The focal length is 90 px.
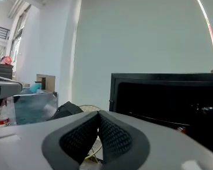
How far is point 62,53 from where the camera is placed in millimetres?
1009

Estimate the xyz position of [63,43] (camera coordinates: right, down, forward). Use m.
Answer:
(-0.570, -0.545, 1.003)

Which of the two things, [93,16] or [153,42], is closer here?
[153,42]

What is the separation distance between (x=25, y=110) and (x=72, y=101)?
64.0 cm

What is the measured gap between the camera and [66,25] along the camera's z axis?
3.184 feet

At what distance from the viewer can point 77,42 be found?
45.25 inches

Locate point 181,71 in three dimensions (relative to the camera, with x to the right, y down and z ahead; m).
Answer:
(0.723, -0.103, 0.713)

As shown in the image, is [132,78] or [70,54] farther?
[70,54]

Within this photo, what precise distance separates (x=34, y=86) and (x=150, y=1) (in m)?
1.881

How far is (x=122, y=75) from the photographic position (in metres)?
0.328

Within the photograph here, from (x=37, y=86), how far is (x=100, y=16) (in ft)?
4.369

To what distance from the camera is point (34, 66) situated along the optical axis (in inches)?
51.16

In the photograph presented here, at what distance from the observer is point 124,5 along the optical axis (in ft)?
2.748

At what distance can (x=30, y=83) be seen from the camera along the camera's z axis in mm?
1405

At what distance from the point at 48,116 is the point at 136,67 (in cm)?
116.3

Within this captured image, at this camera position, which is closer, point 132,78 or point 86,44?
point 132,78

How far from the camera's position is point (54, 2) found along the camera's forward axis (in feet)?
3.470

